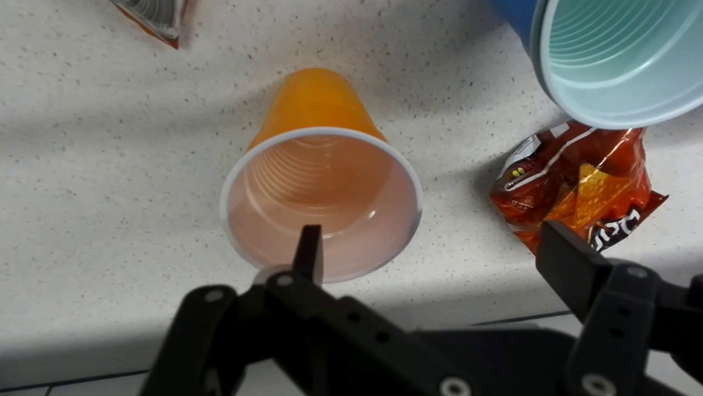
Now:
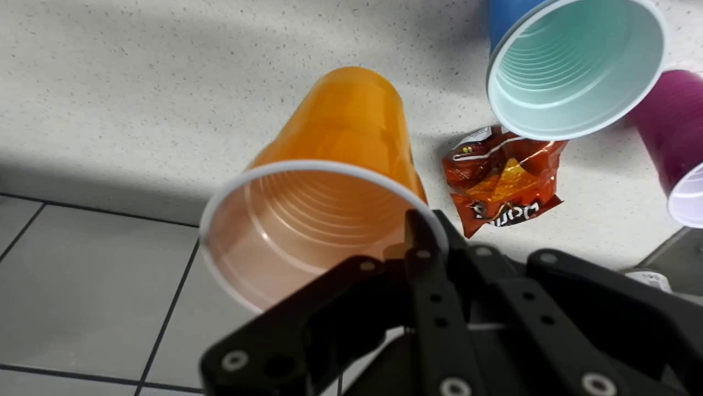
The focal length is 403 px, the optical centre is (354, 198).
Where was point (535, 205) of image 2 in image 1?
[634, 214]
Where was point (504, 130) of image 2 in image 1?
[558, 131]
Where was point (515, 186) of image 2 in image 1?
[601, 199]
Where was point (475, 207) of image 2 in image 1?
hidden
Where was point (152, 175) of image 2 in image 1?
[154, 319]
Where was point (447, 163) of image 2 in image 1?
[498, 196]
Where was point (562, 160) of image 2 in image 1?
[645, 145]
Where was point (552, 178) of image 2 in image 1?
[643, 171]
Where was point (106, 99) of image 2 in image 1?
[73, 253]
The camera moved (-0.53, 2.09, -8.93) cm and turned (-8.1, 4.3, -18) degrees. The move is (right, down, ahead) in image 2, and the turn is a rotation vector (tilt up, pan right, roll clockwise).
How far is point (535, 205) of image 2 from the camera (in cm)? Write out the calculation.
In image 1: (634, 214)
Lens distortion: small
With the camera's turn undone = (634, 214) rotated by (8.1, -4.3, 18) degrees = (580, 235)
Disparity in x = 580 - 535 = 45 px
Pixels from centre = 580 - 354 = 226 px
Depth = (focal length * move right - pixels from centre * move ahead) / disparity = (403 * (-0.53) - 226 * (-8.93)) / 45 = (-213.59 - (-2018.18)) / 45 = 1804.59 / 45 = 40.1 cm
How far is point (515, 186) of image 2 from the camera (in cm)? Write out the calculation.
In image 1: (601, 199)
Lens distortion: small
With the camera's turn undone = (601, 199) rotated by (8.1, -4.3, 18) degrees = (558, 212)
Disparity in x = 558 - 515 = 43 px
Pixels from centre = 558 - 354 = 204 px
Depth = (focal length * move right - pixels from centre * move ahead) / disparity = (403 * (-0.53) - 204 * (-8.93)) / 43 = (-213.59 - (-1821.72)) / 43 = 1608.13 / 43 = 37.4 cm
